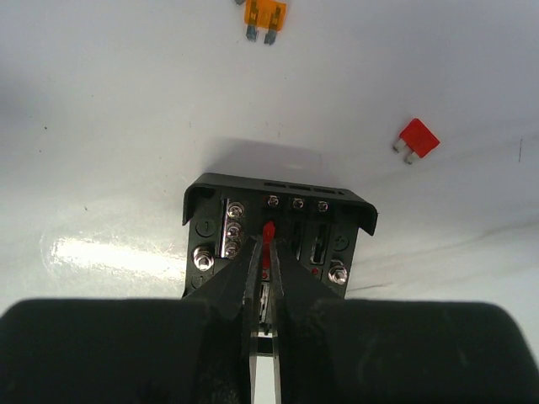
> Please report the distance between the fingertips and the small red fuse located at (416, 136).
~10.2 centimetres
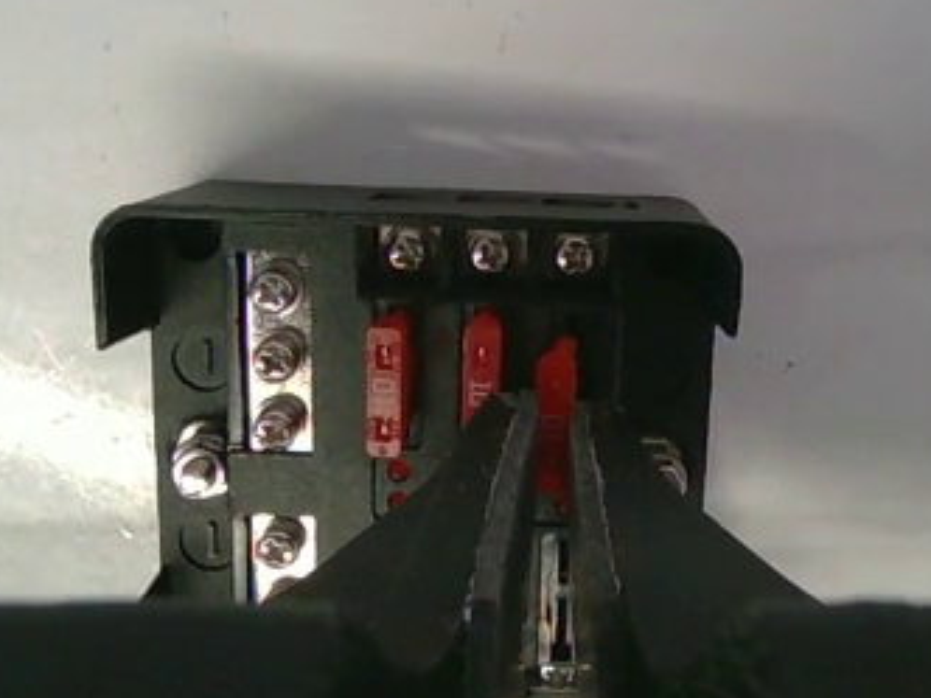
> Please report the distance between the fingertips and the tiny red fuse located at (559, 363).
~1.2 centimetres
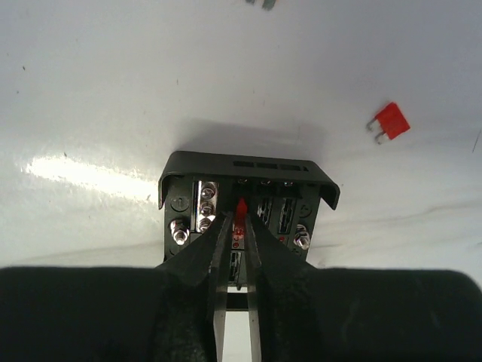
> Please report the distance between the fingertips and the red fuse located at (388, 124).
~10.4 centimetres
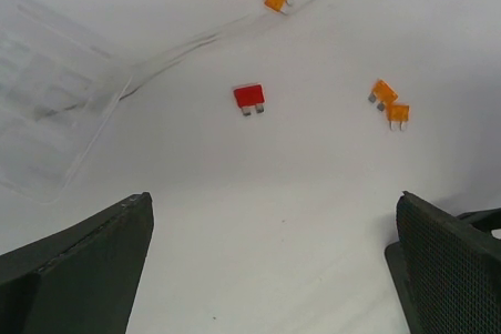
> Please report the distance between the fingertips and the red fuse located at (249, 95).
~14.6 centimetres
